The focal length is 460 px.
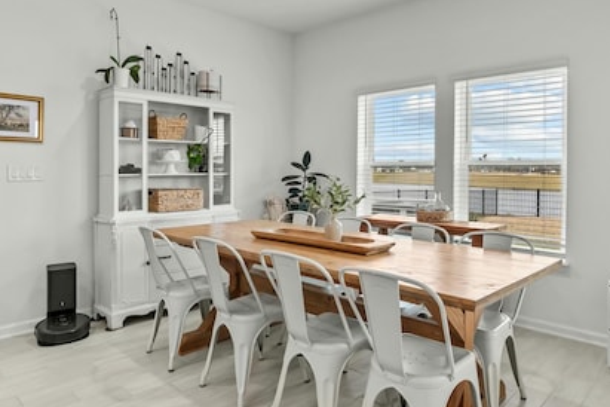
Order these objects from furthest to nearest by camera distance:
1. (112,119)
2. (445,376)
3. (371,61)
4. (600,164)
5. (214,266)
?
(371,61) → (112,119) → (600,164) → (214,266) → (445,376)

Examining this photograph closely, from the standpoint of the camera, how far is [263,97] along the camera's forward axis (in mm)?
5388

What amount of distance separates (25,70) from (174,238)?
1904mm

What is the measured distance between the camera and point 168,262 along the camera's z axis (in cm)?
417

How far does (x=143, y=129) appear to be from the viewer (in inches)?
161

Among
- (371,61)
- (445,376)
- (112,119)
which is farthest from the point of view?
(371,61)

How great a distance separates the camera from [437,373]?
6.00 feet

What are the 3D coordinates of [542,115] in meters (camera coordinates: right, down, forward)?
(1.94, -0.72, 3.55)

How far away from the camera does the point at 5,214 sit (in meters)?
3.79

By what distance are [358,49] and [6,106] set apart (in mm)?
3227

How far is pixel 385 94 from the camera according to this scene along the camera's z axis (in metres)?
4.72

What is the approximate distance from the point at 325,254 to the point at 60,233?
256cm

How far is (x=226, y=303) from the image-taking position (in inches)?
106

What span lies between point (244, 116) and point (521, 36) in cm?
300

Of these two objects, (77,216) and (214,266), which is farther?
(77,216)

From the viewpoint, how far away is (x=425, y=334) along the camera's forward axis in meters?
2.30

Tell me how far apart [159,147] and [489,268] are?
3377 millimetres

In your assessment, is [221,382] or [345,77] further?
[345,77]

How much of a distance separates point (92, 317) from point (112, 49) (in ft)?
7.68

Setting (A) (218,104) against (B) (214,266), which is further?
(A) (218,104)

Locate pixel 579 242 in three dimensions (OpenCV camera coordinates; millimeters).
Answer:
(2090, 298, 3352)

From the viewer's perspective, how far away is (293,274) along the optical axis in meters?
2.14

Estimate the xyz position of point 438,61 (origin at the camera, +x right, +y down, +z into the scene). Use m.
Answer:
(1.26, -1.33, 4.13)
